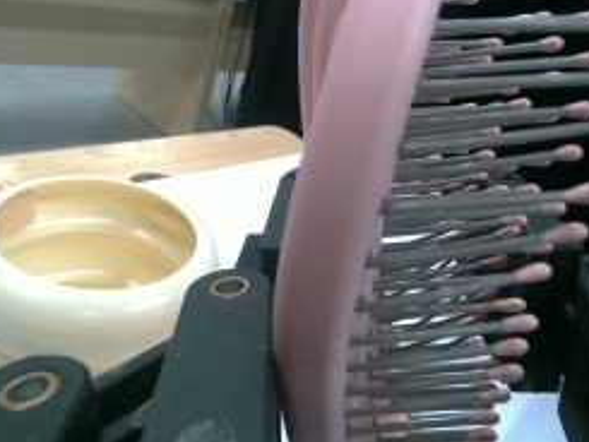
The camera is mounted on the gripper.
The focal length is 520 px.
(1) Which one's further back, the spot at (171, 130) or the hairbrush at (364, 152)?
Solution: spot at (171, 130)
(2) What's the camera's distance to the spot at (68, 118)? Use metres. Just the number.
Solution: 2.008
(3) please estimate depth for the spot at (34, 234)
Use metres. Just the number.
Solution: 0.243
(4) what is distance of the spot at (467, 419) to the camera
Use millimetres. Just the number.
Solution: 82
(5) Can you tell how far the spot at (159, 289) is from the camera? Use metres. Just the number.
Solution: 0.203
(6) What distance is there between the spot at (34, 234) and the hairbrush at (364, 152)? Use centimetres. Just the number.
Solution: 22.4
